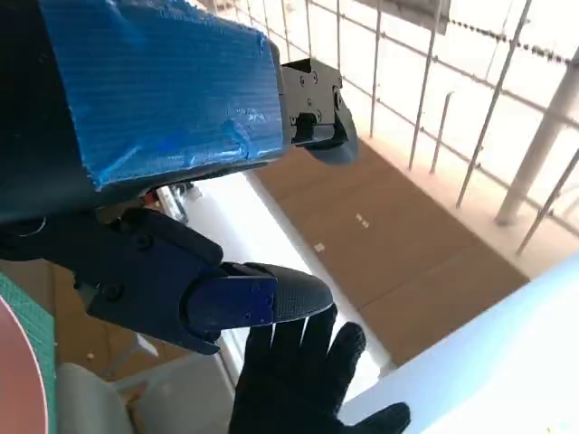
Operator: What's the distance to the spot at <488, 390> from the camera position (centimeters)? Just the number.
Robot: 100.4
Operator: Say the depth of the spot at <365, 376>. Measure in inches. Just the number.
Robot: 72.6
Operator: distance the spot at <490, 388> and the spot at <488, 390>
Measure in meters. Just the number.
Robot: 0.008
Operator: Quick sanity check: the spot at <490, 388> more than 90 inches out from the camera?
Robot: no
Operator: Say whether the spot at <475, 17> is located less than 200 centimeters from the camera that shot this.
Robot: no
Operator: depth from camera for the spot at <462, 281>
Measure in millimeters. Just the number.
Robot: 2059
